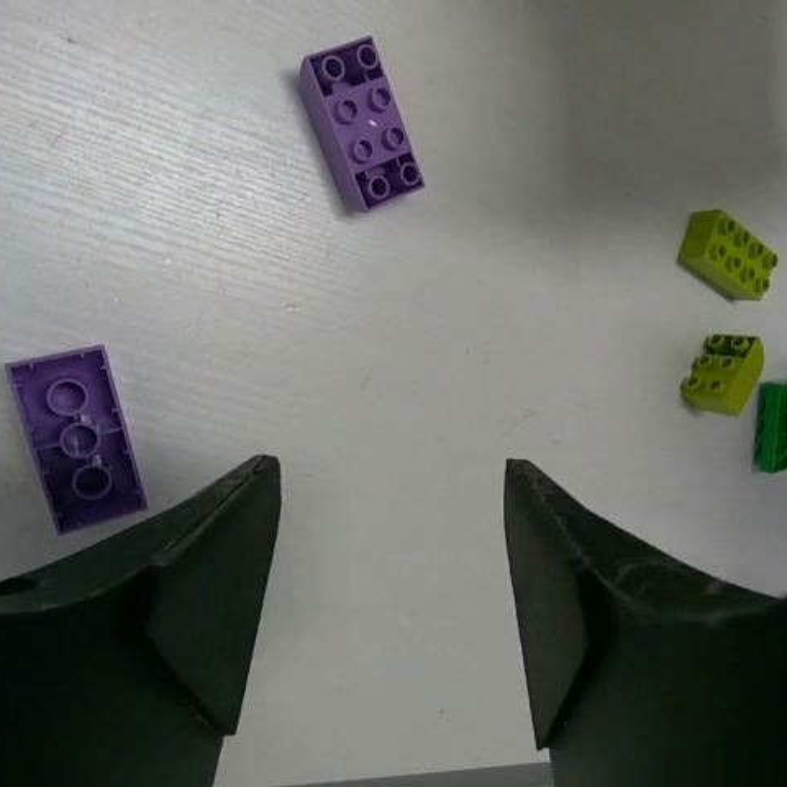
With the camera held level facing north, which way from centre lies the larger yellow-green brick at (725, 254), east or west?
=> east
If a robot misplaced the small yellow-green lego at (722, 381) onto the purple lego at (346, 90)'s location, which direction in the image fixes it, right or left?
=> right
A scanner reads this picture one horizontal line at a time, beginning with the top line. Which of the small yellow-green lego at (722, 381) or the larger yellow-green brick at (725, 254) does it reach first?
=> the larger yellow-green brick
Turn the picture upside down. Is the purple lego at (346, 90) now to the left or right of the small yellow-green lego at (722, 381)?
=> right
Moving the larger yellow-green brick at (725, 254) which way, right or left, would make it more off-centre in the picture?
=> right
